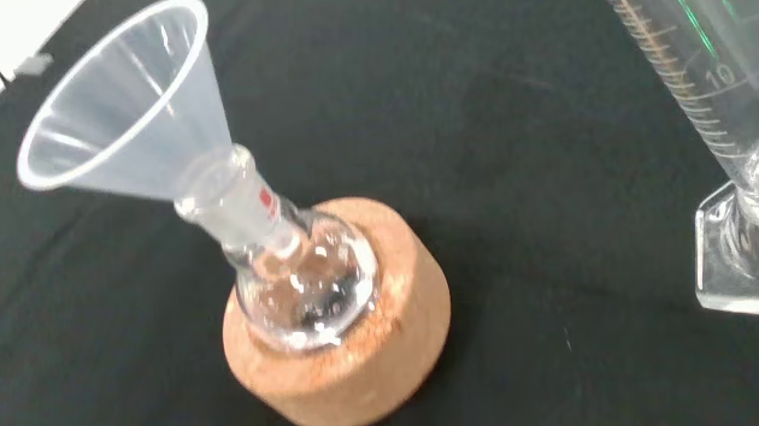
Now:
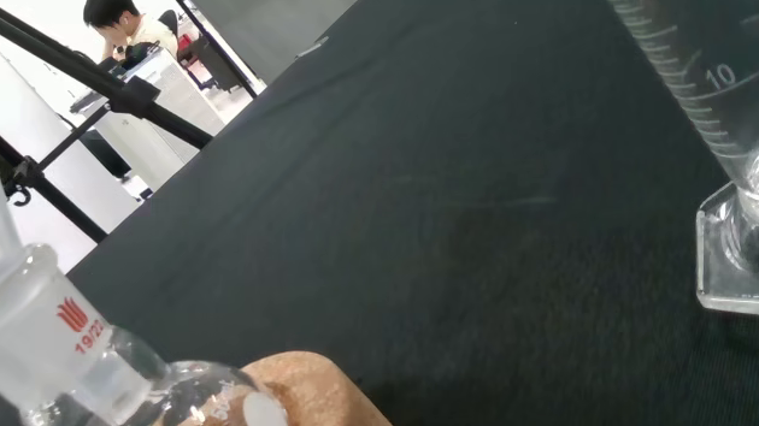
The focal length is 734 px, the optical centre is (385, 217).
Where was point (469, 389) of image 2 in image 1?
[481, 234]
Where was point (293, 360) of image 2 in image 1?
[370, 208]
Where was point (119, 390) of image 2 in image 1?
[284, 238]
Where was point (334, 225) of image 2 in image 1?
[359, 50]
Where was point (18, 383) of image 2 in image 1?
[232, 235]
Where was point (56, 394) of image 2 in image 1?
[250, 241]
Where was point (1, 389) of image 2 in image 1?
[219, 237]
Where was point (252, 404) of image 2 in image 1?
[356, 246]
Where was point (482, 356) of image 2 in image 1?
[491, 211]
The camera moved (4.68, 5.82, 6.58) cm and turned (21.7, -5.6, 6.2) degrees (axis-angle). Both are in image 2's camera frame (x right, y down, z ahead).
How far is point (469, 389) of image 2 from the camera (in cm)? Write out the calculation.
Same point in image 1: (481, 234)
Lens distortion: small
Without the rotation = (481, 234) rotated by (-21.7, 5.6, -6.2) degrees = (585, 515)
Parallax in y = 515 - 389 = 126 px
Pixels from centre = 515 - 217 = 298 px
Depth = (focal length * move down - pixels from centre * move ahead) / parallax = (734 * 5.82 - 298 * 6.58) / 126 = (4271.88 - 1960.84) / 126 = 2311.04 / 126 = 18.3 cm
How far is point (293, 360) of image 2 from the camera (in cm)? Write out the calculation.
Same point in image 1: (370, 208)
Lens distortion: small
Without the rotation = (370, 208) rotated by (-21.7, 5.6, -6.2) degrees = (459, 497)
Parallax in x = 459 - 293 = 166 px
Pixels from centre = 459 - 385 = 74 px
Depth = (focal length * move right - pixels from centre * move ahead) / parallax = (734 * 4.68 - 74 * 6.58) / 166 = (3435.12 - 486.92) / 166 = 2948.2 / 166 = 17.8 cm
